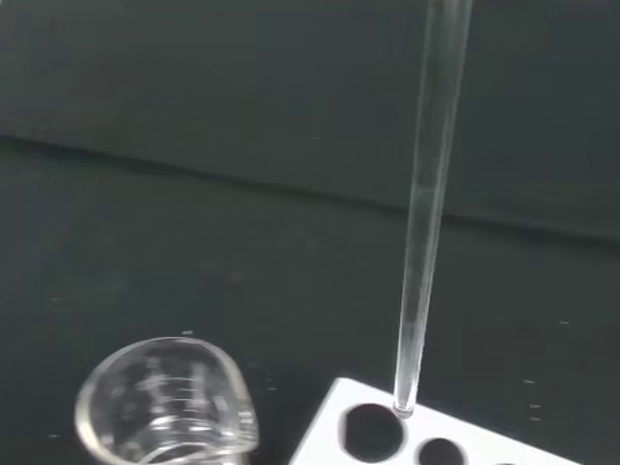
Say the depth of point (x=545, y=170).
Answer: Roughly 60.6 cm from the viewpoint.
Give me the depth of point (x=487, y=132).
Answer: Looks like 63.8 cm.
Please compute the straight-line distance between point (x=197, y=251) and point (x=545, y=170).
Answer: I get 25.9 cm.
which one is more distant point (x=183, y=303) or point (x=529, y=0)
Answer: It would be point (x=529, y=0).
